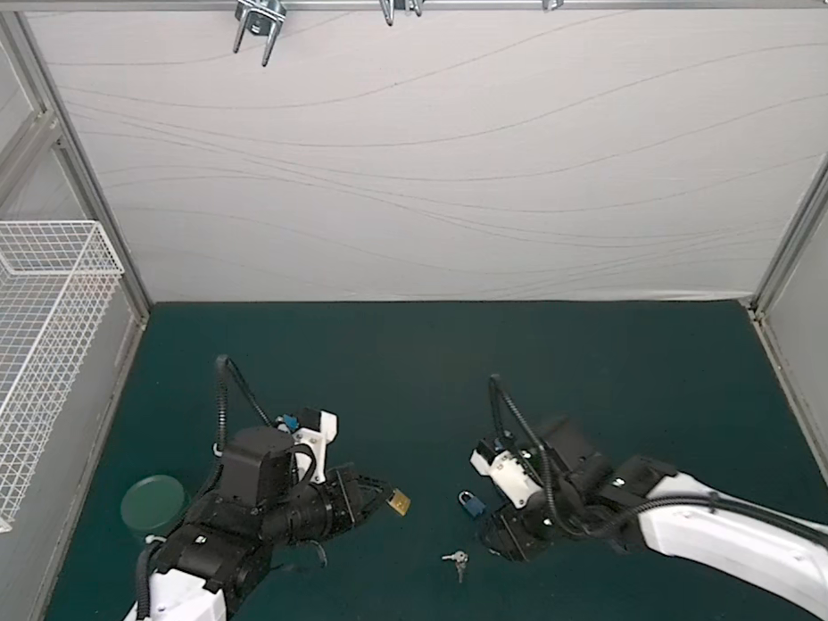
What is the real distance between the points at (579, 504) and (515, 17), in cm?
64.5
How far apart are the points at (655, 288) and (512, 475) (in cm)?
61.8
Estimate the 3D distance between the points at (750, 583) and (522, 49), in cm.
72.6
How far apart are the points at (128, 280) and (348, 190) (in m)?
0.447
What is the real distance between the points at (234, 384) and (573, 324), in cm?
71.1
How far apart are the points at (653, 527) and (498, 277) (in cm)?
73.5
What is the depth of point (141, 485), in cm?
86.8
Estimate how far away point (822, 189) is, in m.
1.066
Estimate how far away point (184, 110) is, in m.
0.955
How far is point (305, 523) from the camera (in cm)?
67.3
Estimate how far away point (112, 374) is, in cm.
118.8
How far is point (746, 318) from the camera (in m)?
1.247
